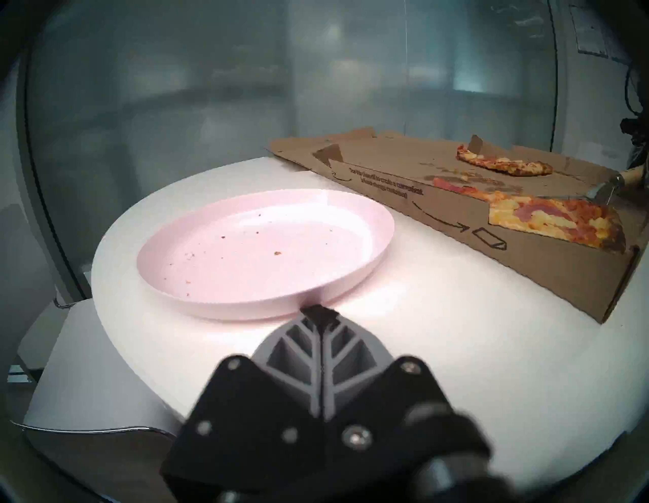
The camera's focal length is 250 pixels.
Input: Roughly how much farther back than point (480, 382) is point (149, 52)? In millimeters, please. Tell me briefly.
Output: Just about 492 mm.
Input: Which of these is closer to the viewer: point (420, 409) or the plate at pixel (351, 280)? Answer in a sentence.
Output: Point (420, 409) is in front.
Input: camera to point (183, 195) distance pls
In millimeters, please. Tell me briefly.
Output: Maybe 366 mm.
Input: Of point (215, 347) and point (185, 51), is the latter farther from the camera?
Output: Yes.
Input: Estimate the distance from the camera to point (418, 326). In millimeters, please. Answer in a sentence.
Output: I'd say 113 mm.
